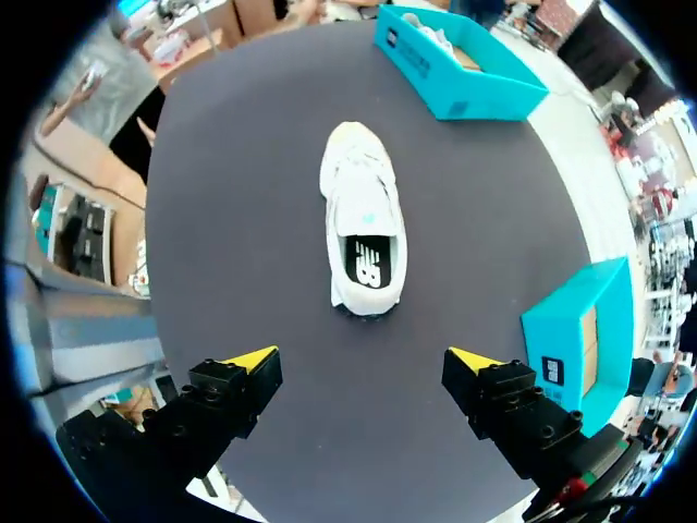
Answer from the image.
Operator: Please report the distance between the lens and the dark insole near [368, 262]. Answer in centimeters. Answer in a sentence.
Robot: The distance between the camera and the dark insole near [368, 262] comes out to 25 centimetres.
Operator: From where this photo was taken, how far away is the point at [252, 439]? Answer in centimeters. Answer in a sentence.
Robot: Seen from the camera, the point at [252, 439] lies at a depth of 28 centimetres.
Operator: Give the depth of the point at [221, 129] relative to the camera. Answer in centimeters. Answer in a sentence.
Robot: From where the picture was taken, the point at [221, 129] is about 34 centimetres away.
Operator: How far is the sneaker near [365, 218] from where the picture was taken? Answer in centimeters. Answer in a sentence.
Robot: In camera coordinates, the sneaker near [365, 218] has a depth of 24 centimetres.
